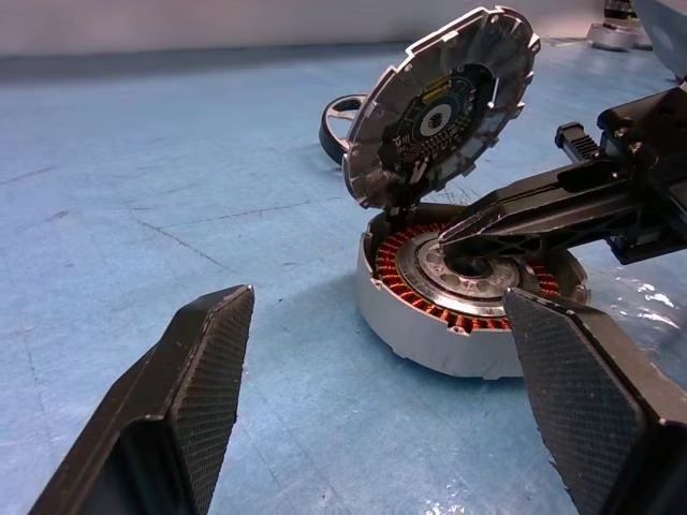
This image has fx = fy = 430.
Which is at less depth: point <180, 421> or point <34, 407>? -> Point <180, 421> is closer.
What is the range offset of point <157, 176> behind point <553, 271>? Measure in mm. A rough figure will do. -> Depth difference is 122mm.
how about point <351, 162>, is it farther than 70mm from the camera
Return a boolean. -> True
So how far away from us is point <253, 233> in this picture? Measure in mm. A rough figure will do. -> Depth: 257mm.
Estimate how far from the lens point <46, 361> is. Measure in mm. A rough figure will do. -> 170mm.
